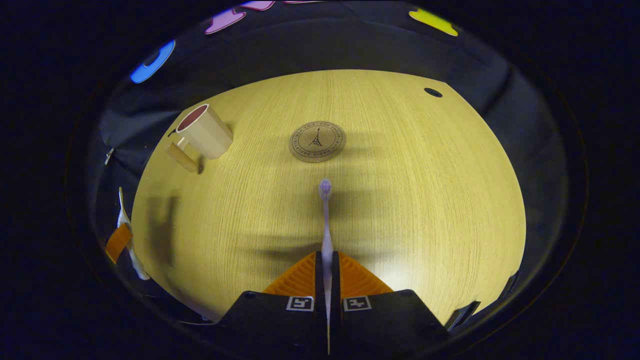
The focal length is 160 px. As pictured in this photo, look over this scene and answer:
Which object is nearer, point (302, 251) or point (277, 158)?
point (302, 251)

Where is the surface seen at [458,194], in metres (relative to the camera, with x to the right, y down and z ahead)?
(0.210, 0.018, 0.177)

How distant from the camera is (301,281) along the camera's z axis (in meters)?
0.088

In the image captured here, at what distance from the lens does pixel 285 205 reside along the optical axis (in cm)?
20.7

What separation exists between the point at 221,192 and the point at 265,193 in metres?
0.087

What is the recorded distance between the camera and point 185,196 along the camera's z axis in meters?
0.237

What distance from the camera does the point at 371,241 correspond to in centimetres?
17.3

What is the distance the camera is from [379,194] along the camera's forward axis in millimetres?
198

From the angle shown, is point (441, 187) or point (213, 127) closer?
point (441, 187)

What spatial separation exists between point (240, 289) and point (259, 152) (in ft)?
0.821

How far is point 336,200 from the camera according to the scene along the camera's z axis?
20.1 centimetres

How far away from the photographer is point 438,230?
0.163 metres

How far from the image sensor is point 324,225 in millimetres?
189

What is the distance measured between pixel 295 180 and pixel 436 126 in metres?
0.292

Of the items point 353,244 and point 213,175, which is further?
point 213,175

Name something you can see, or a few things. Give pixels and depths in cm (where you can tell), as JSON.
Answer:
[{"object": "cup", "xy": [204, 132], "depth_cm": 20.3}, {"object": "coaster", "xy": [317, 141], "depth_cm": 24.6}, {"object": "pale toothbrush", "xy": [325, 220]}]

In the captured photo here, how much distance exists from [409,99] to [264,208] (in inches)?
15.45

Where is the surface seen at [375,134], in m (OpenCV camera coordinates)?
(0.090, -0.093, 0.242)
